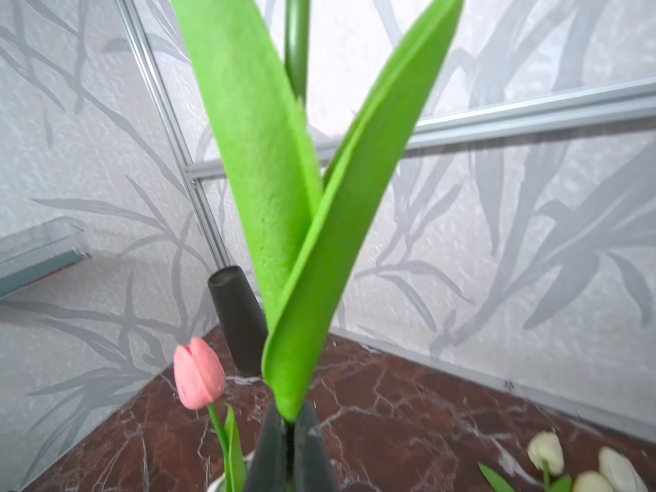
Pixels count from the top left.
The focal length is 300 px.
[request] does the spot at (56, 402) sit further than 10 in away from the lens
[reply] yep
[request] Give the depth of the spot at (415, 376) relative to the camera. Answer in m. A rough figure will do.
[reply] ~0.56 m
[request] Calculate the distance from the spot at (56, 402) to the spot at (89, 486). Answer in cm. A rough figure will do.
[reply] ~22 cm
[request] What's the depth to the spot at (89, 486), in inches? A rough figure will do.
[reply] ~19 in
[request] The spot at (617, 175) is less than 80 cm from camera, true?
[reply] yep
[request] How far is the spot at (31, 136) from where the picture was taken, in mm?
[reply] ~518 mm
